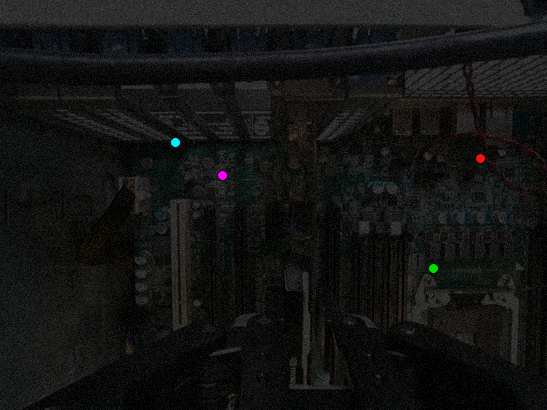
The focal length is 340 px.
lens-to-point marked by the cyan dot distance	0.226 m.
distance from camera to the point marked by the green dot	0.233 m.
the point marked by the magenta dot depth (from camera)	0.230 m.
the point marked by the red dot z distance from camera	0.231 m.
